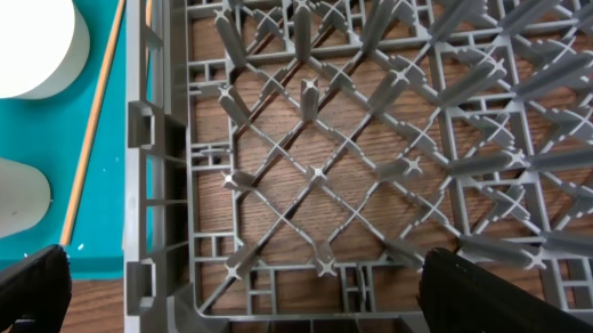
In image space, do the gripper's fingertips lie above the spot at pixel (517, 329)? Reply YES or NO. YES.
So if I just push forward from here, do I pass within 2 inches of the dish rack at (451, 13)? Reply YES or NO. NO.
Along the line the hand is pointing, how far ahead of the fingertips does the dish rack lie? Approx. 7.5 inches.
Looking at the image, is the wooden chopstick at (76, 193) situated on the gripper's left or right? Left, that's it.
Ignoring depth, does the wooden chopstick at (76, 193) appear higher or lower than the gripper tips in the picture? In the picture, the wooden chopstick at (76, 193) appears higher than the gripper tips.
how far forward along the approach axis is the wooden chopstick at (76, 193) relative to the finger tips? Approx. 7.9 inches.
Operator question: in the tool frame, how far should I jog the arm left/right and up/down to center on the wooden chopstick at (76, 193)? Move the gripper 5.9 inches left and 4.5 inches down.
